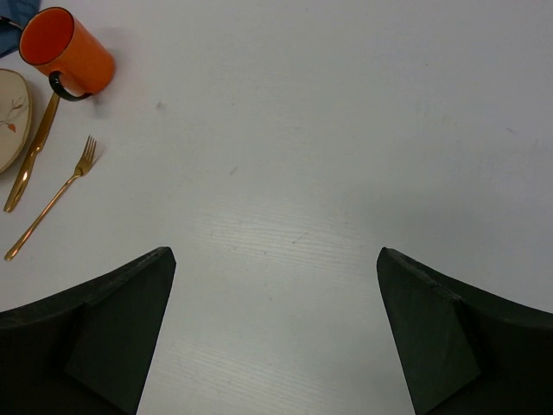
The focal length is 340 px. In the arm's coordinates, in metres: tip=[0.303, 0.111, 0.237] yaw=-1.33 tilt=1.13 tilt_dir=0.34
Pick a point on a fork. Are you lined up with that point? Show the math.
Fork: at (85, 163)
Going straight down, the gripper lands at: (322, 279)
Error right in the picture ≈ -0.329 m
Error up in the picture ≈ 0.164 m
Picture right, in the arm's axes = (cos(yaw), sin(yaw)) = (cos(-1.33), sin(-1.33)) = (0.238, -0.971)
Picture up, in the arm's axes = (-sin(yaw), cos(yaw)) = (0.971, 0.238)
Move = error right · picture right + error up · picture up = -0.329 · (0.238, -0.971) + 0.164 · (0.971, 0.238) = (0.081, 0.358) m
New position = tip + move = (0.303, 0.111) + (0.081, 0.358) = (0.384, 0.469) m
Distance to move = √(0.081² + 0.358²) = 0.367 m
Lined up (within 0.02 m)? 0.367 ≥ 0.02, so no
